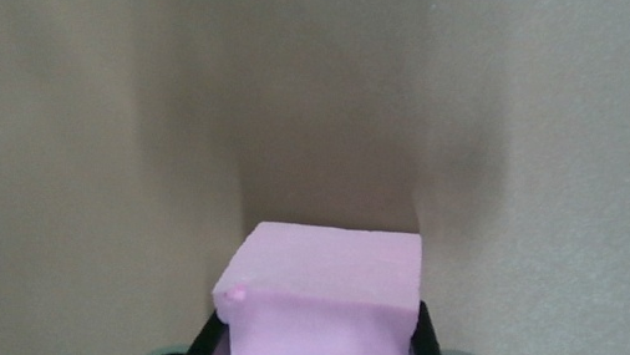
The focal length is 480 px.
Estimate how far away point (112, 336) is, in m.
0.22
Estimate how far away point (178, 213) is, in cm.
20.5
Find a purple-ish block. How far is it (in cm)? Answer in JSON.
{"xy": [318, 303], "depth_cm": 12.7}
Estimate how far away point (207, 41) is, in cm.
19.3
